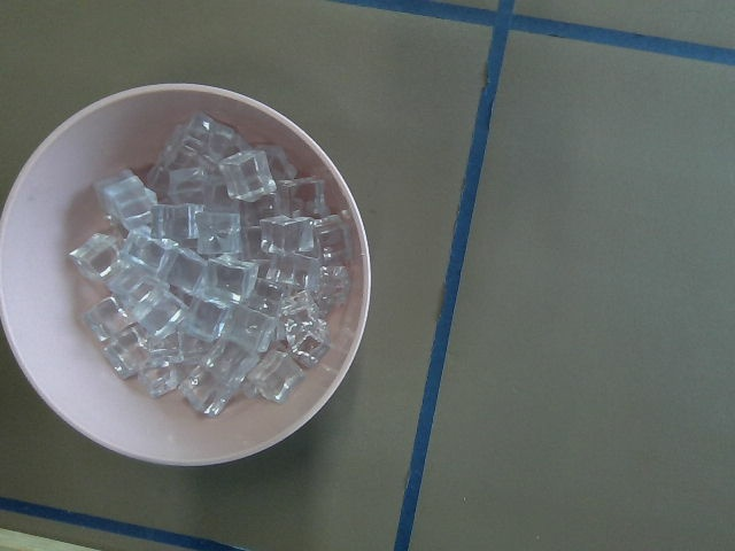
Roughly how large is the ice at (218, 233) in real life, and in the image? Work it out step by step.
True size ≈ 2.4 cm
Edges: (217, 213), (219, 254)
Apparent size = √((219 − 217)² + (254 − 213)²) = 41 px
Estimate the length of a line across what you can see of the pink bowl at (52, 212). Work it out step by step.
True size ≈ 20.0 cm
Edges: (184, 84), (184, 464)
Apparent size = 464 − 84 = 380 px
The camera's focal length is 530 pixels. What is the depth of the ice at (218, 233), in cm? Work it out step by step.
Depth = focal length × true size ÷ apparent size = 530 × 2.4 ÷ 41 = 31.0 cm
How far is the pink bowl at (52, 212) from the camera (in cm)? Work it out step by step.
Depth = focal length × true size ÷ apparent size = 530 × 20.0 ÷ 380 = 27.9 cm
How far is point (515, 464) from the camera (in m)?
0.370
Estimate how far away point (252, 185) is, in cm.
30.1
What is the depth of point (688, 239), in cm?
35.4
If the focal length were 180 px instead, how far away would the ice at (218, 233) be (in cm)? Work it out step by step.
Depth = focal length × true size ÷ apparent size = 180 × 2.4 ÷ 41 = 10.5 cm
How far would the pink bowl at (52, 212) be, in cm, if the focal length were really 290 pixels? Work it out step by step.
Depth = focal length × true size ÷ apparent size = 290 × 20.0 ÷ 380 = 15.3 cm
